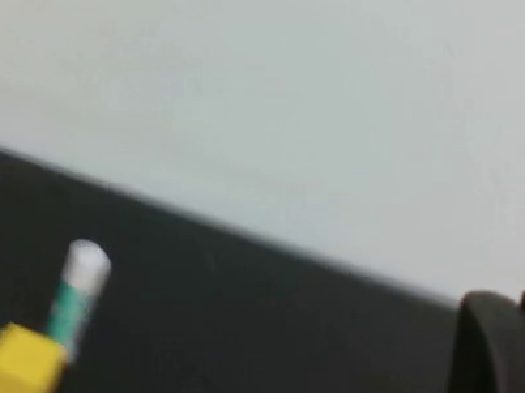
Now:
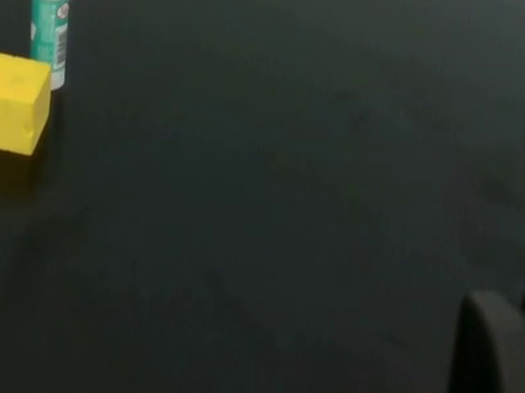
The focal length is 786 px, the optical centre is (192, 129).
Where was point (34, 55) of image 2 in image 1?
[50, 331]
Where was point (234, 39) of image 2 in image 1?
[231, 337]
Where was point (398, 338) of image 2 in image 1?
out of view
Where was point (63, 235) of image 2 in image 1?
out of view
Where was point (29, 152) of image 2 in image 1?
out of view
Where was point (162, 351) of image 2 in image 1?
out of view
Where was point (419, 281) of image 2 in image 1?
out of view
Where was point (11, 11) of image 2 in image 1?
[39, 275]
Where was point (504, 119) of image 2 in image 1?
out of view
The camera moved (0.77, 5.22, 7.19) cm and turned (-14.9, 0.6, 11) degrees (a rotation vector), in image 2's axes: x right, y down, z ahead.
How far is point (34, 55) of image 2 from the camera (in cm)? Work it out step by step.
In image 1: (50, 331)
Lens distortion: small
With the camera's turn undone = (50, 331) rotated by (14.9, -0.6, -11) degrees = (67, 147)
Parallax in y = 147 - 55 = 92 px
Pixels from centre = 147 - 129 = 18 px
Depth = (focal length * move down - pixels from centre * move ahead) / parallax = (786 * 5.22 - 18 * 7.19) / 92 = (4102.92 - 129.42) / 92 = 3973.5 / 92 = 43.2 cm
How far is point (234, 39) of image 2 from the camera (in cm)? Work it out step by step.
In image 1: (231, 337)
Lens distortion: small
With the camera's turn undone = (231, 337) rotated by (14.9, -0.6, -11) degrees = (240, 119)
Parallax in y = 119 - 39 = 80 px
Pixels from centre = 119 - 129 = -10 px
Depth = (focal length * move down - pixels from centre * move ahead) / parallax = (786 * 5.22 - (-10) * 7.19) / 80 = (4102.92 - (-71.9)) / 80 = 4174.82 / 80 = 52.2 cm
